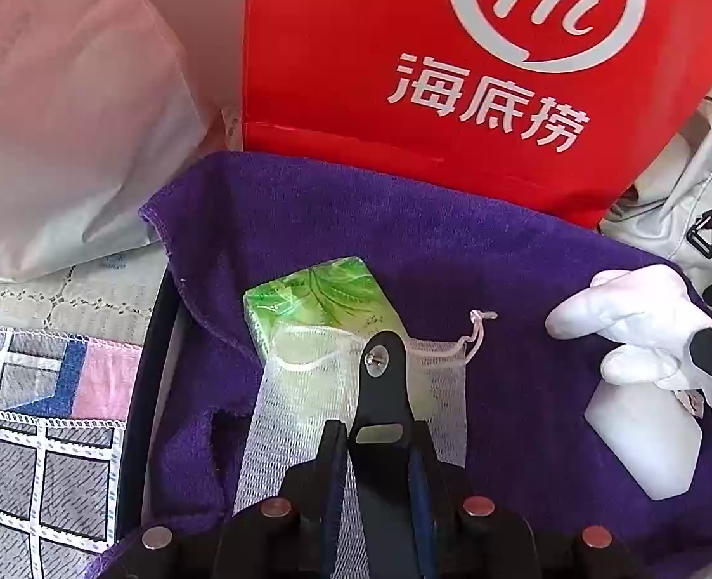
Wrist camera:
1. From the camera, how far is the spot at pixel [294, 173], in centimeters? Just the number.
18.1
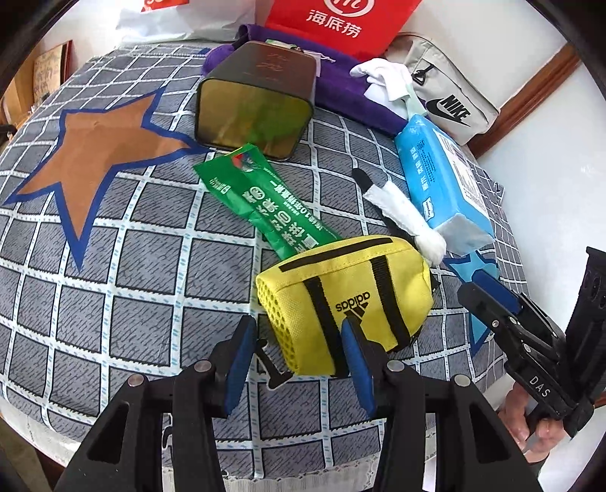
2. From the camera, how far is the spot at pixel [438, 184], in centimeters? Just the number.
18.4
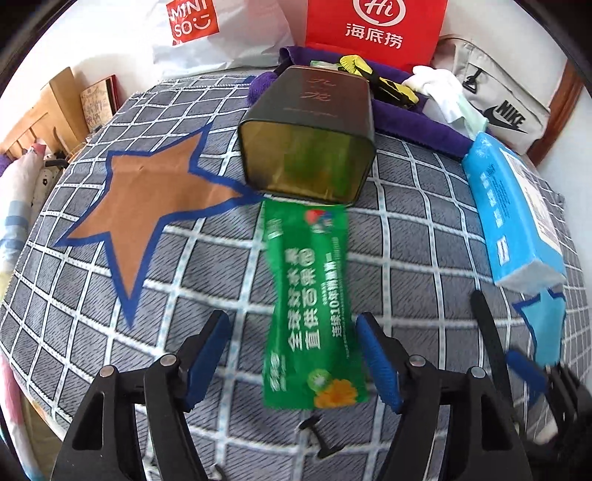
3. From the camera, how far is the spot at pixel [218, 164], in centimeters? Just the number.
16.8
